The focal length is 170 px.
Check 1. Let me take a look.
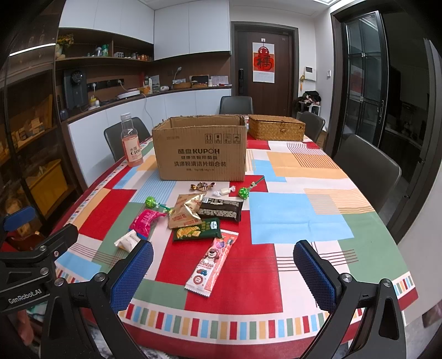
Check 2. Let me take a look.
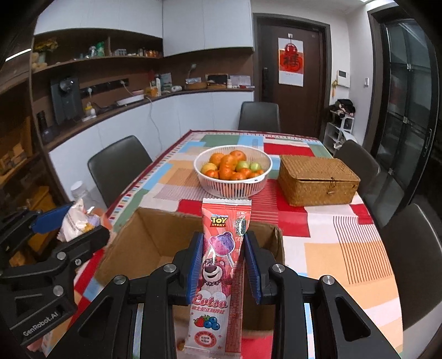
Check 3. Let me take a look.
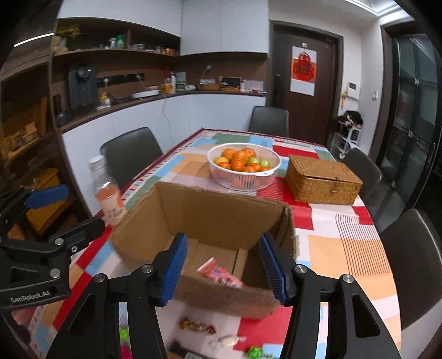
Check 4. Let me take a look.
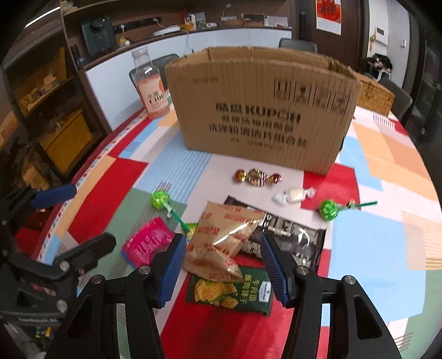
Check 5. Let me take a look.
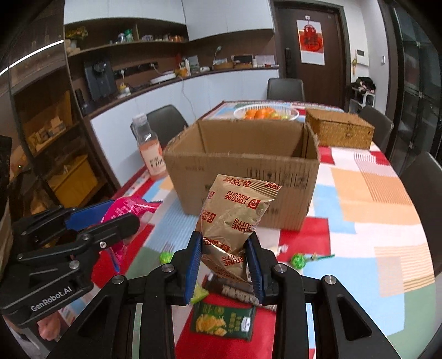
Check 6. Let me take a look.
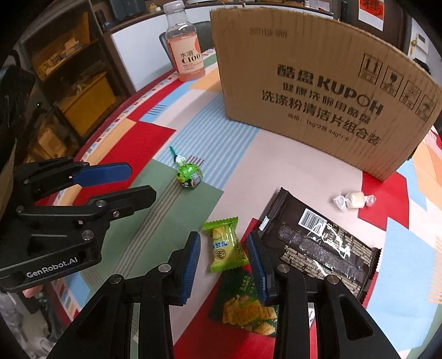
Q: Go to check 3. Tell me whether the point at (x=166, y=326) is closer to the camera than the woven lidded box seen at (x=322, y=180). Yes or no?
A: Yes
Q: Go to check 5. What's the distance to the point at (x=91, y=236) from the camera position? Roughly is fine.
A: The depth of the point at (x=91, y=236) is 3 inches.
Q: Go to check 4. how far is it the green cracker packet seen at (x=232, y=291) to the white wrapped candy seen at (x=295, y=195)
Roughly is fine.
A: distance from the green cracker packet seen at (x=232, y=291) to the white wrapped candy seen at (x=295, y=195) is roughly 5 inches
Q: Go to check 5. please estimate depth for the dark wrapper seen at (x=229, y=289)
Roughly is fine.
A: From the lens, the dark wrapper seen at (x=229, y=289) is about 8 inches away.
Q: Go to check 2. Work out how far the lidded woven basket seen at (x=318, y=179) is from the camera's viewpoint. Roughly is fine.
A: The depth of the lidded woven basket seen at (x=318, y=179) is 16 inches.
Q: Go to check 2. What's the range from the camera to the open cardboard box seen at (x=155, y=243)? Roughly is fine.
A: The open cardboard box seen at (x=155, y=243) is at a depth of 13 inches.
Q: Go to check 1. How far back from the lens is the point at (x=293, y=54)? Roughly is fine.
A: In camera coordinates, the point at (x=293, y=54) has a depth of 68 inches.
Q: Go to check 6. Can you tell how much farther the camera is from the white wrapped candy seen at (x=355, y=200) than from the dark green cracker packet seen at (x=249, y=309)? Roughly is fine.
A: The difference in camera distance, the white wrapped candy seen at (x=355, y=200) minus the dark green cracker packet seen at (x=249, y=309), is 1 inch.
